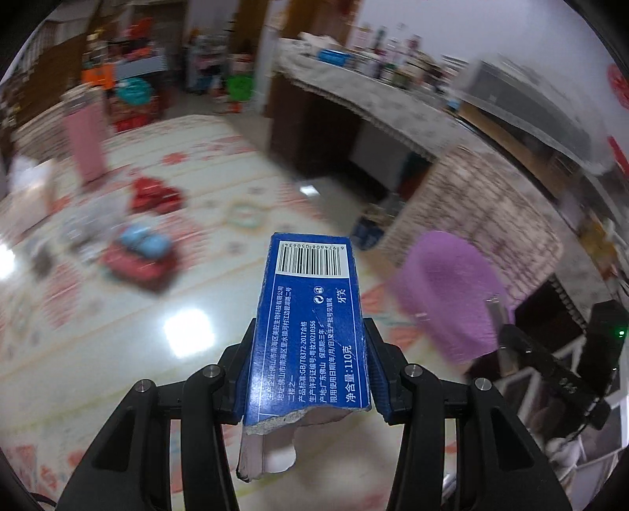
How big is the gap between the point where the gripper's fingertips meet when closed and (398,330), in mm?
160

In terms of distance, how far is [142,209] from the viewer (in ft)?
0.89

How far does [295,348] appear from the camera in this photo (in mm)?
89

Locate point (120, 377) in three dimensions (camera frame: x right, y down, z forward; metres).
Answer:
(-0.179, 0.108, 0.151)

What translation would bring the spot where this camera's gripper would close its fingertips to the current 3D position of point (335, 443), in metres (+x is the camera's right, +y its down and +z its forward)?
(0.019, 0.124, 0.036)

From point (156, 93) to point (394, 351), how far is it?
313.6 cm

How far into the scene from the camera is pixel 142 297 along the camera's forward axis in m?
0.21

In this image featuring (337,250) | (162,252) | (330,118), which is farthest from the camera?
(330,118)

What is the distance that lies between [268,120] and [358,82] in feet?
5.91

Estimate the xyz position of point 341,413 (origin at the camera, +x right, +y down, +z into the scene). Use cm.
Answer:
(1.0, 5.6, 7.6)

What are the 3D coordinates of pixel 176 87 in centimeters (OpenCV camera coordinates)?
(-225.1, -287.5, 271.8)

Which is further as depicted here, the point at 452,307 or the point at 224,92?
the point at 224,92

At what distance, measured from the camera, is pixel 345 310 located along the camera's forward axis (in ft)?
0.34

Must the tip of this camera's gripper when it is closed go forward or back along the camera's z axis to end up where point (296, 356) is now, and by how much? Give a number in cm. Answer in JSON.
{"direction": "back", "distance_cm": 4.5}

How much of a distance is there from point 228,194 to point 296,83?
126.2cm

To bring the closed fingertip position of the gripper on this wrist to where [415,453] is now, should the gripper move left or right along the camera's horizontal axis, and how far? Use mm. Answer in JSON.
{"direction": "right", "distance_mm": 25}

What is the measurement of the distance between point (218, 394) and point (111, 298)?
226 millimetres

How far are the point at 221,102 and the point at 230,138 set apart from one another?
2.63 m

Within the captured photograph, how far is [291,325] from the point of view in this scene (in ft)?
0.32

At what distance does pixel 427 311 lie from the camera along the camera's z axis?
0.26 metres

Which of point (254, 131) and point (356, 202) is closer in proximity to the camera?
point (356, 202)

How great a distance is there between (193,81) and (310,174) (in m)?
2.85

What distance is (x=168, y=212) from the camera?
0.28 meters

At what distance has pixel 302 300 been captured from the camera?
0.347ft

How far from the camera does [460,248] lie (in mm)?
374

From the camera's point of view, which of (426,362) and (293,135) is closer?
(426,362)

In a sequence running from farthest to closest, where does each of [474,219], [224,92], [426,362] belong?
1. [224,92]
2. [474,219]
3. [426,362]
